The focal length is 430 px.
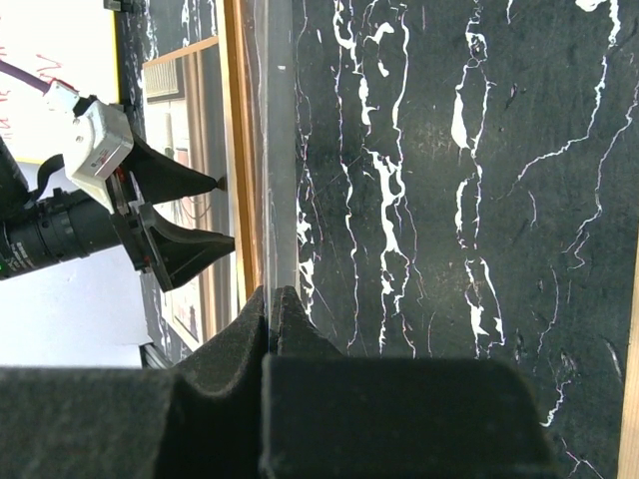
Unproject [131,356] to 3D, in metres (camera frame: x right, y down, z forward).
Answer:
(-0.411, 0.256, 0.916)

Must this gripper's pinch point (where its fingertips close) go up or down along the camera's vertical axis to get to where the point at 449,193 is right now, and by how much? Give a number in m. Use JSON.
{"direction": "up", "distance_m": 0.044}

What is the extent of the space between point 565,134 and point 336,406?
0.622 feet

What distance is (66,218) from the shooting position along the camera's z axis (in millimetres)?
340

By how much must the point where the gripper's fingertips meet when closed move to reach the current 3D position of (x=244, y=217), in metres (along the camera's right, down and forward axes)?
(-0.055, -0.040, 0.252)

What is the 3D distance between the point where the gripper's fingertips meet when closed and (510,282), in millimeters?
124

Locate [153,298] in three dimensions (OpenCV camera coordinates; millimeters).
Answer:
(-309, 110, 785)

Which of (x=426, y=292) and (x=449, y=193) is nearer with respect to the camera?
(x=449, y=193)

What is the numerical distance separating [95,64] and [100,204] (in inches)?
17.74

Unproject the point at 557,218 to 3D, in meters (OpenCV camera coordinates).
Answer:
(0.101, -0.009, 0.190)

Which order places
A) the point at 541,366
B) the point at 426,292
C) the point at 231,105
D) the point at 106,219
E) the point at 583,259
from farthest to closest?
the point at 231,105 → the point at 106,219 → the point at 426,292 → the point at 541,366 → the point at 583,259

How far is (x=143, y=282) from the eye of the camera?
2.772 feet

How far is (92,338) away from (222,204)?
59.3 centimetres

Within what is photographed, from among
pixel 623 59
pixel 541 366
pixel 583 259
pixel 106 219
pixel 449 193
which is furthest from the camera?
pixel 106 219

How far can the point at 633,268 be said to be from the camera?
17.0 centimetres

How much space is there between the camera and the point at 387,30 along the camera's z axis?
9.85 inches

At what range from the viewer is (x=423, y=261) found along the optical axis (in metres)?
0.253

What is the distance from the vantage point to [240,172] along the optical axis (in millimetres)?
395

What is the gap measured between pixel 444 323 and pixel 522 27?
0.151 metres

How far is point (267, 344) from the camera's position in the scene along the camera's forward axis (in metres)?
0.094

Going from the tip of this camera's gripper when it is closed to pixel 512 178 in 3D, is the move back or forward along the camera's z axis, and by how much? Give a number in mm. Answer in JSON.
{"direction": "forward", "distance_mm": 55}

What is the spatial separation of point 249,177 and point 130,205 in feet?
0.357

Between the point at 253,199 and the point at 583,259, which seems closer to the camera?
the point at 583,259

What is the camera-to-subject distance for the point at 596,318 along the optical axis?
183 mm

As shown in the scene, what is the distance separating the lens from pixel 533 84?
0.190 m

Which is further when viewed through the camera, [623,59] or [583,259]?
[583,259]

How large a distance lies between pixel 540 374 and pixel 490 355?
26 mm
